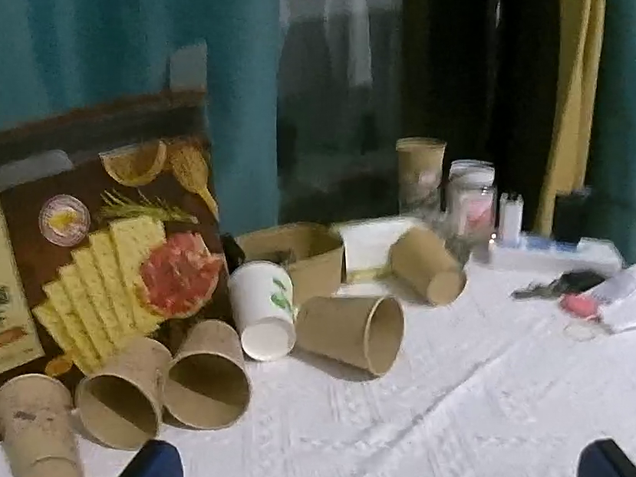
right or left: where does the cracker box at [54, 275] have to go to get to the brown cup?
right
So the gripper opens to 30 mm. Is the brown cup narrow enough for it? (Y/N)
N
